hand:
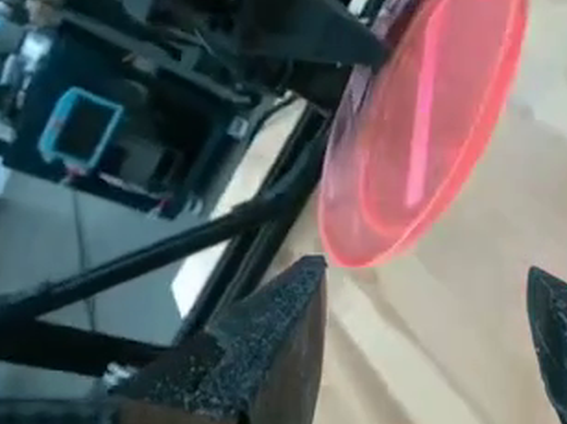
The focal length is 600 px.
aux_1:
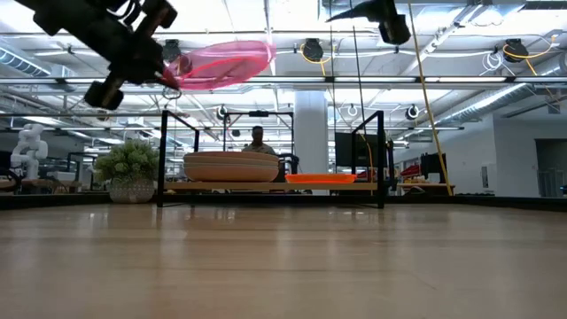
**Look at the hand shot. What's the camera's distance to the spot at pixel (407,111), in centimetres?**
~27.9 centimeters

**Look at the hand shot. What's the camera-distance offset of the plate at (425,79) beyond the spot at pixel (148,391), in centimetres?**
~20.9 centimeters

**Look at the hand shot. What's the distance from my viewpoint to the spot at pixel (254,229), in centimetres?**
~68.6 centimeters

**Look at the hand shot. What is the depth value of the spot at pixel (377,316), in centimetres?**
~50.0 centimeters

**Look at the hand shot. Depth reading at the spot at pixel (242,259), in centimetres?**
~68.9 centimeters

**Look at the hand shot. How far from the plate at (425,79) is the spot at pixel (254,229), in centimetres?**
~43.2 centimeters

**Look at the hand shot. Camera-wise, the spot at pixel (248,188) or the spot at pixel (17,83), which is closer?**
the spot at pixel (248,188)

